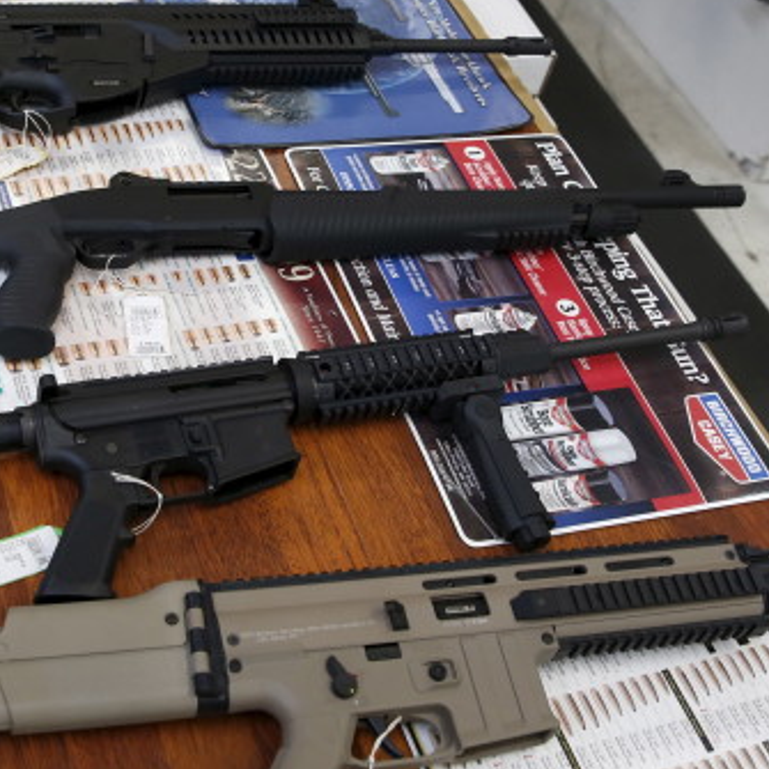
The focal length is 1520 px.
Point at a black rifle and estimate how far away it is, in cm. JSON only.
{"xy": [115, 244], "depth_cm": 134.8}
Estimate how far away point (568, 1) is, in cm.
253.9
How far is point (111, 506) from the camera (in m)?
1.172
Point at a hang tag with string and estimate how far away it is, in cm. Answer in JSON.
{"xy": [141, 315], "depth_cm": 134.3}
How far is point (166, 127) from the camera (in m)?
1.511
